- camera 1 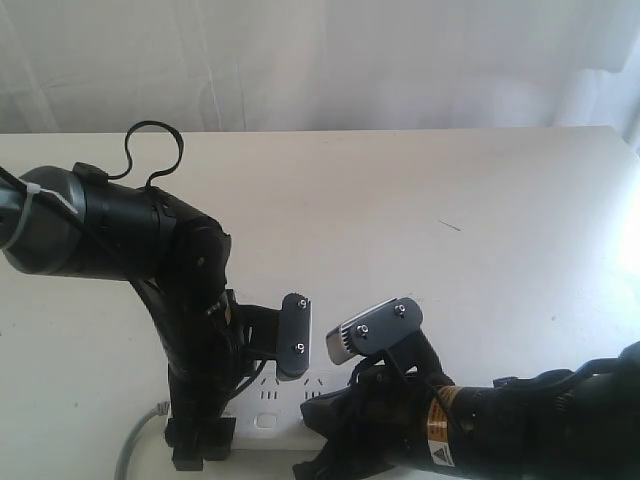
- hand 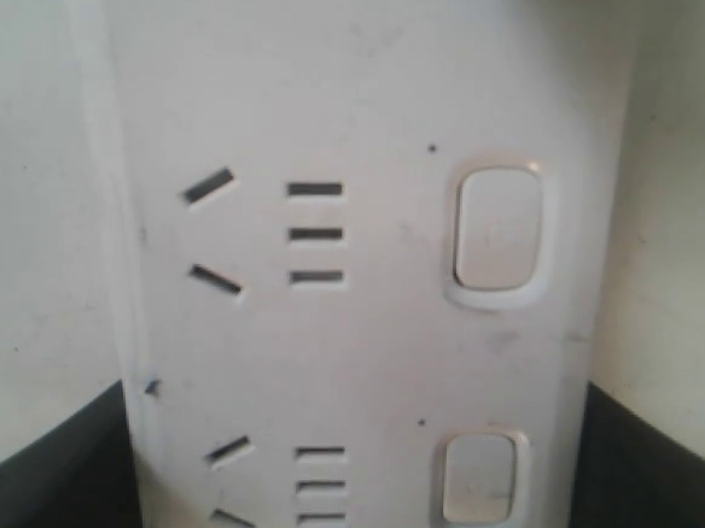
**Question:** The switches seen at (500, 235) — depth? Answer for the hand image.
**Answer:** About 6.4 centimetres from the camera.

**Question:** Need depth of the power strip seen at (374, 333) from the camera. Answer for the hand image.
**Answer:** I'd estimate 6.7 centimetres.

